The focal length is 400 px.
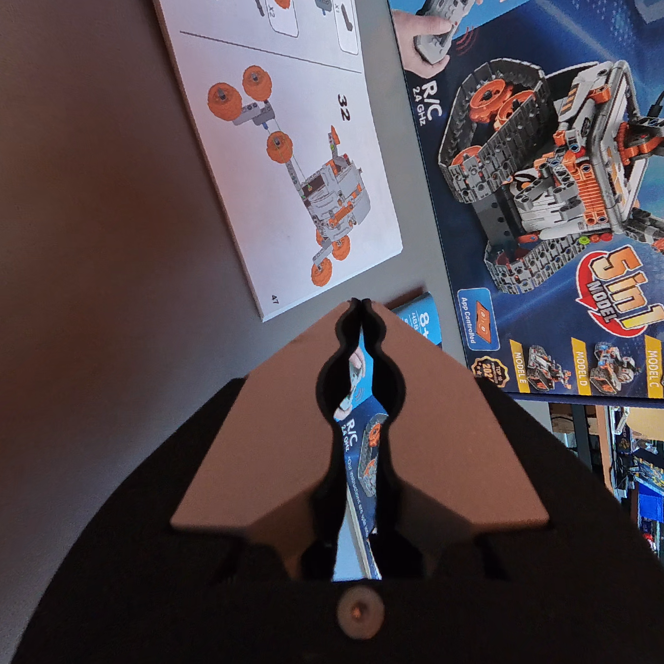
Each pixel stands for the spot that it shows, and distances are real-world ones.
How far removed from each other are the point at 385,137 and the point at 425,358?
191 mm

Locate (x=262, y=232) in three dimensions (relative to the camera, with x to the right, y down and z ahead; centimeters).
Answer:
(-2.7, -4.1, 16.6)

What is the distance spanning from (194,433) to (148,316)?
0.06 m

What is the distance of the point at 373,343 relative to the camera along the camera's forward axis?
4.78 inches

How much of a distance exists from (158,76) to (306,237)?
7.7 centimetres

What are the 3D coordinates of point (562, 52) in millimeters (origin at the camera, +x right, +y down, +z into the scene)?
(127, -154, 208)

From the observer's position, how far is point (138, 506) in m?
0.07

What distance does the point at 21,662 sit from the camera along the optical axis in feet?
0.17

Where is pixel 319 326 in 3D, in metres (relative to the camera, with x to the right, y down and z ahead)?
(-0.003, -0.001, 0.117)

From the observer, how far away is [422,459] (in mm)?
74

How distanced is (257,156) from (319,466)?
0.443 ft

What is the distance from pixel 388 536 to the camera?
208 mm

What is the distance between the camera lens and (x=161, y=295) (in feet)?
0.44

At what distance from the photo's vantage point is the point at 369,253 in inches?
8.81

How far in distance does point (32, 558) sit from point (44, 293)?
0.07m

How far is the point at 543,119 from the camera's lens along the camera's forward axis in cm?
22.5

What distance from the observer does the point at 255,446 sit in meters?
0.08
